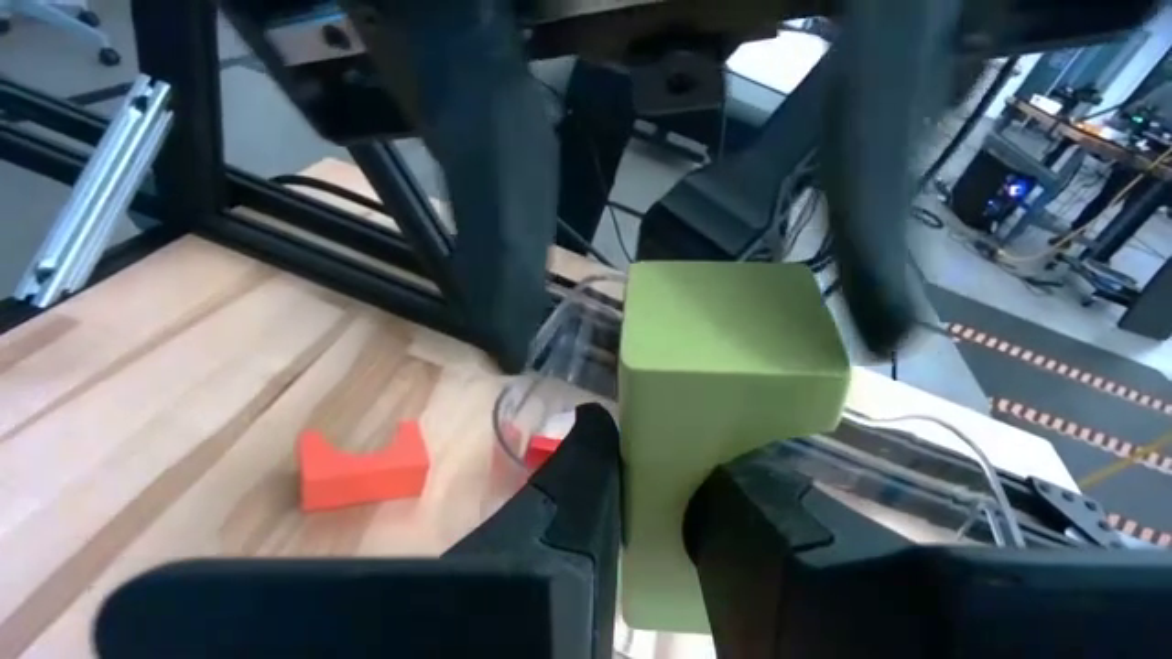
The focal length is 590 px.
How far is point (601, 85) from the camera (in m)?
0.68
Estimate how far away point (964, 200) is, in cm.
392.1
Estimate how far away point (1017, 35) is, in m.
0.12
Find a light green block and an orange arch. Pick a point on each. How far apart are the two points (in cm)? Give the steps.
Light green block: pixel (726, 374), depth ≈ 7.4 cm
Orange arch: pixel (363, 464), depth ≈ 29.3 cm
Difference across the image ≈ 14.5 cm
Depth difference = 29.3 - 7.4 = 21.9 cm
Straight-line distance = sqrt(difference across the image^2 + depth difference^2) = sqrt(14.5^2 + 21.9^2) = 26.3 cm
